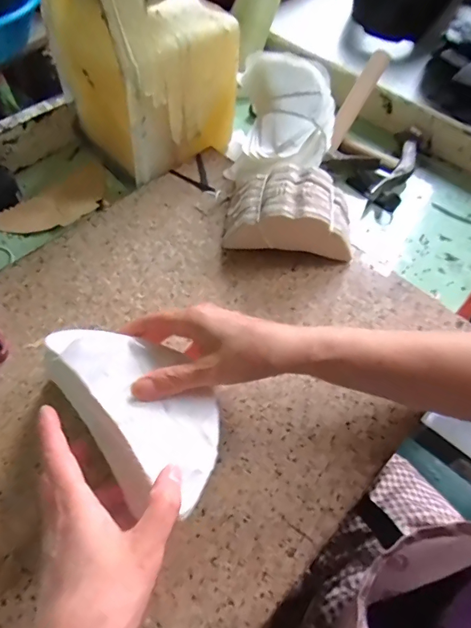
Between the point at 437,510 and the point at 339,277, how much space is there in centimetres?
30.9

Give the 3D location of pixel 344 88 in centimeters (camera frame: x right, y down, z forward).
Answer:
(16.9, -35.0, 64.9)

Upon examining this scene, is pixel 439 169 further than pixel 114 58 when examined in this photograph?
Yes

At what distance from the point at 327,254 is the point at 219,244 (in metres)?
0.116

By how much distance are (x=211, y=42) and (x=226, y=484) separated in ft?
1.466

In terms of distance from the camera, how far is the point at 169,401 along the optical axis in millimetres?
296

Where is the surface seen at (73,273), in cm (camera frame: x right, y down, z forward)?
(-16.6, -4.1, 42.9)

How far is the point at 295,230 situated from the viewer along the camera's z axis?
416 millimetres

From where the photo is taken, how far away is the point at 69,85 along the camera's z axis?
50.7cm

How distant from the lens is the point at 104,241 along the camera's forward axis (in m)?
0.453

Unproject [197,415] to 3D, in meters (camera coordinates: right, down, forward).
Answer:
(-0.027, 0.071, 0.293)

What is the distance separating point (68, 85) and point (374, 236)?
414mm

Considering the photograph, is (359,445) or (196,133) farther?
(196,133)

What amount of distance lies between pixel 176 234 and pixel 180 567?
0.317 m

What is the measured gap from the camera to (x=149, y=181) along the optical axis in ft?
1.655

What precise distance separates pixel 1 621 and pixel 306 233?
388 mm

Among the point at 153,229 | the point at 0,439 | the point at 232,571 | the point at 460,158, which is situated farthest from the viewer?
the point at 460,158

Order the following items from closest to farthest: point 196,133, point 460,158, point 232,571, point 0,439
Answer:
point 232,571 → point 0,439 → point 196,133 → point 460,158

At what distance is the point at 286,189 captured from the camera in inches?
16.35

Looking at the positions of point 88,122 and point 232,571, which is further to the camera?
point 88,122

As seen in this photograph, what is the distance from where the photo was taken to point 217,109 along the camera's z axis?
522mm

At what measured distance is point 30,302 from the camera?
40.9 cm

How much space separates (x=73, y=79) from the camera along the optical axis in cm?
48.7
